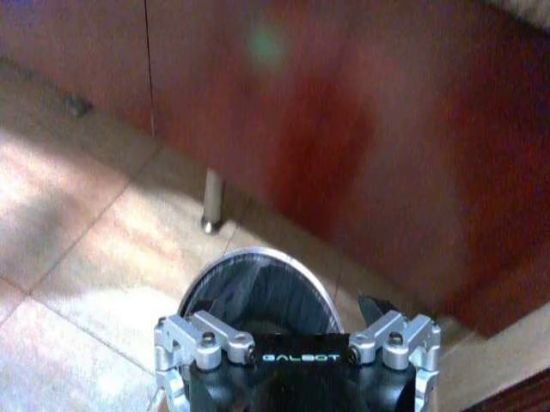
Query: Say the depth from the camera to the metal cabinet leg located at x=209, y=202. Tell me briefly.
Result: Maybe 71 centimetres.
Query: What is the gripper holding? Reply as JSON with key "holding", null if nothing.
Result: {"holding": null}
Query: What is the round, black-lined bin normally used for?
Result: It is normally used for collecting rubbish.
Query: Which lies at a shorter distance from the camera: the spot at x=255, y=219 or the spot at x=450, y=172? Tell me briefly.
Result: The spot at x=450, y=172 is the nearer one.
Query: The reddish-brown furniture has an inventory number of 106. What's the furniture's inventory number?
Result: 106
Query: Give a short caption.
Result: Robot gripper near reddish-brown furniture on tiles
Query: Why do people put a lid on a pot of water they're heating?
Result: The lid keeps heat in, so the water boils sooner.
